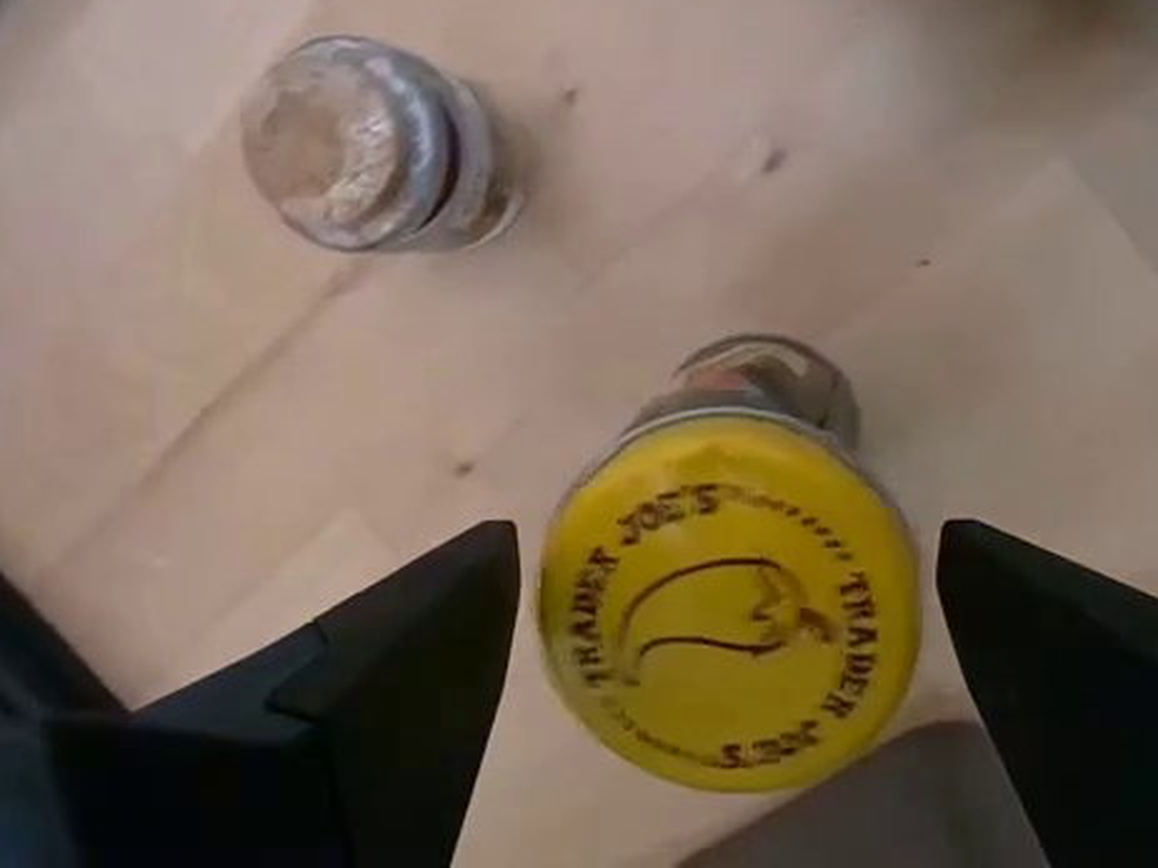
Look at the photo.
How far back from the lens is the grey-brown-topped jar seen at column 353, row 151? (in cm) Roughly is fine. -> Close to 14 centimetres.
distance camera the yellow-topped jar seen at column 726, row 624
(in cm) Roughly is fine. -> Estimated at 10 centimetres.
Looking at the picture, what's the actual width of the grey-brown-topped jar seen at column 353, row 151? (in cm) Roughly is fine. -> Best guess: 5 centimetres.
